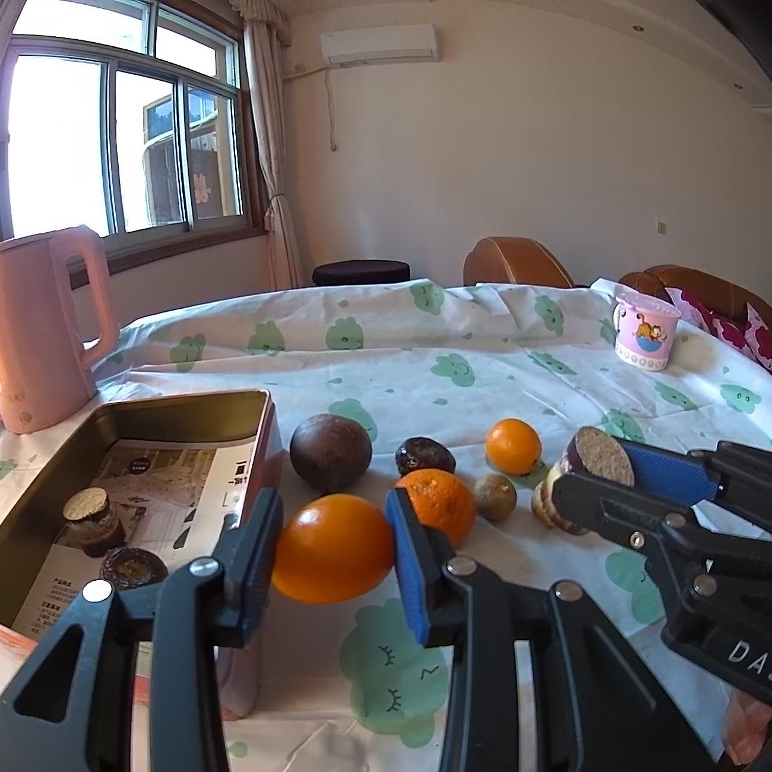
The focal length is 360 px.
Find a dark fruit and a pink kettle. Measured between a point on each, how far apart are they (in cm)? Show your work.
Dark fruit: pixel (329, 451), depth ~ 20.3 cm
Pink kettle: pixel (38, 363), depth ~ 29.9 cm
Difference across the image ~ 32.8 cm
Depth difference = 29.9 - 20.3 = 9.6 cm
Distance = sqrt(difference across the image**2 + depth difference**2) = sqrt(32.8**2 + 9.6**2) = 34.2 cm
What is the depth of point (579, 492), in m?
0.098
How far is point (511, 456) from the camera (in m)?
0.210
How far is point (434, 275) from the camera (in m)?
2.408
